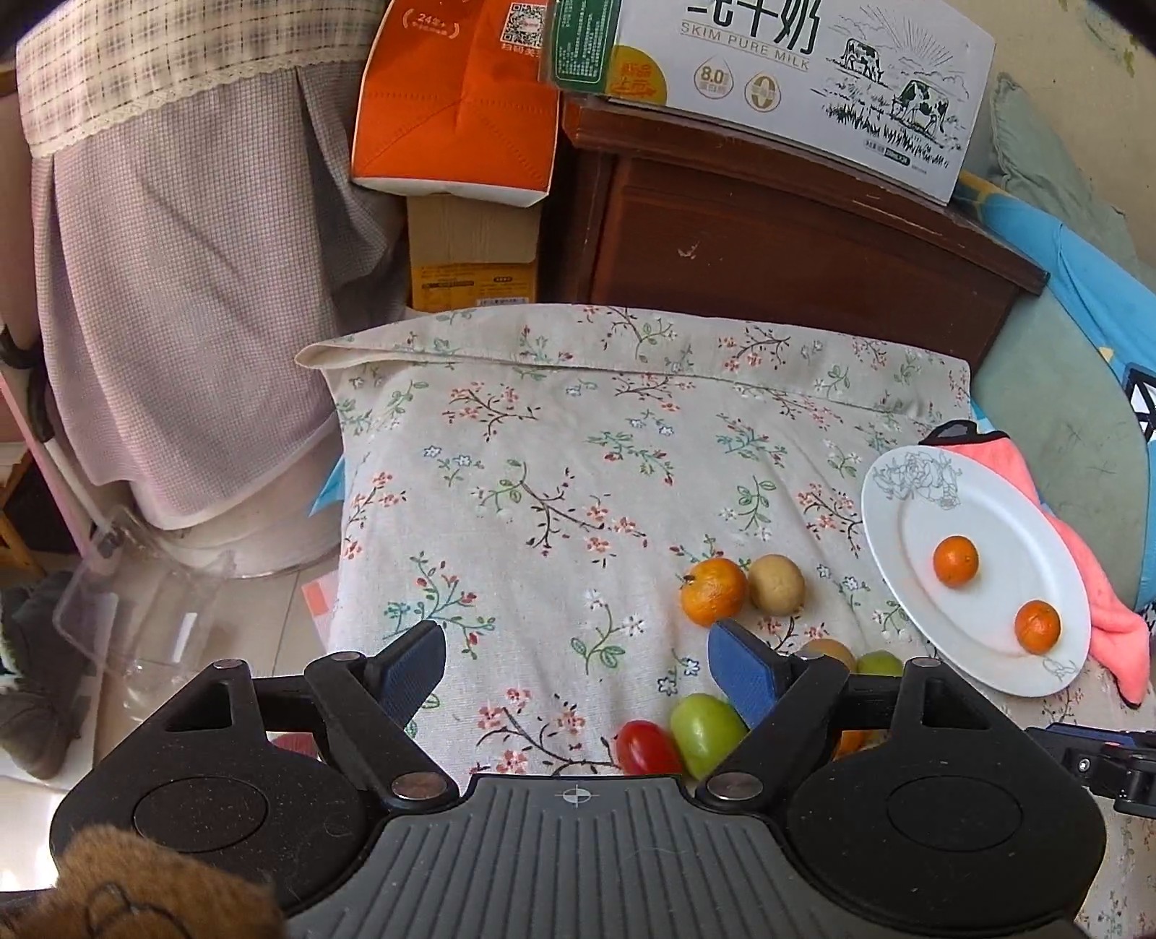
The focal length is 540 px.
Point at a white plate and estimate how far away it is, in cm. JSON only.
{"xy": [925, 497], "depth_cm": 31.6}
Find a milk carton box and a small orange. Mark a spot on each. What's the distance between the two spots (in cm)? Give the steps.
Milk carton box: pixel (876, 86), depth ≈ 29.2 cm
Small orange: pixel (712, 594), depth ≈ 21.7 cm
Difference in the image plane ≈ 42.2 cm
Depth difference = 29.2 - 21.7 = 7.5 cm
Straight-line distance = √(difference in the image plane² + depth difference²) = √(42.2² + 7.5²) = 42.9 cm
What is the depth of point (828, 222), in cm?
34.1
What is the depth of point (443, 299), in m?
0.505
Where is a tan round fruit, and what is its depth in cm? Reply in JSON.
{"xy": [777, 581], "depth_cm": 23.1}
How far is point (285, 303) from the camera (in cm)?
37.9
